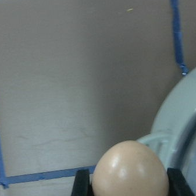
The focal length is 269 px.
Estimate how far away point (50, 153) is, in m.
0.340
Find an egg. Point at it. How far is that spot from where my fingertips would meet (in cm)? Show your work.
Where the fingertips would meet: at (127, 186), depth ≈ 16.0 cm
Egg: at (130, 179), depth ≈ 13.5 cm
Ahead = object depth − fingertip depth = 13.5 − 16.0 = -2.5 cm
Right of the fingertips ≈ 0.0 cm
Down from the fingertips ≈ -1.2 cm
Distance = √(ahead² + right² + down²) = √((-2.5)² + 0.0² + (-1.2)²) = 2.8 cm
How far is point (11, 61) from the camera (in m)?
0.337
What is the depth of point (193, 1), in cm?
31.5
